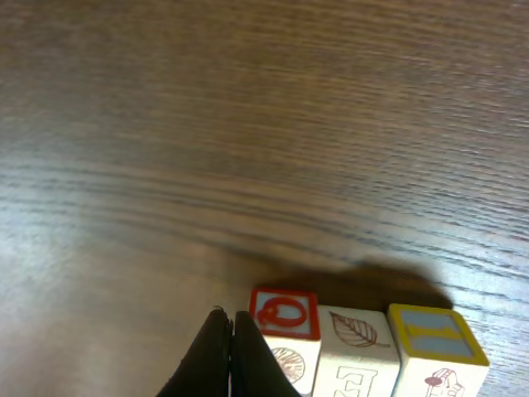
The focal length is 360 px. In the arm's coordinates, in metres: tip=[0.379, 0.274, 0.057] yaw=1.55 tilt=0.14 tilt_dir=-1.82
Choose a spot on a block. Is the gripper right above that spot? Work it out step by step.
Block: pixel (445, 362)
Where the gripper would land: (249, 221)
Offset right in the image ≈ 0.078 m
Offset up in the image ≈ -0.039 m
Image right, in the arm's axes = (cos(yaw), sin(yaw)) = (cos(1.55), sin(1.55)) = (0.021, 1.000)
Image up, in the arm's axes = (-sin(yaw), cos(yaw)) = (-1.000, 0.021)
Move = offset right × image right + offset up × image up = 0.078 × (0.021, 1.000) + (-0.039) × (-1.000, 0.021) = (0.041, 0.077) m
Goal = tip + move = (0.379, 0.274) + (0.041, 0.077) = (0.420, 0.351) m
Length of the move = √(0.041² + 0.077²) = 0.087 m
Lined up (within 0.02 m)? 0.087 ≥ 0.02, so no
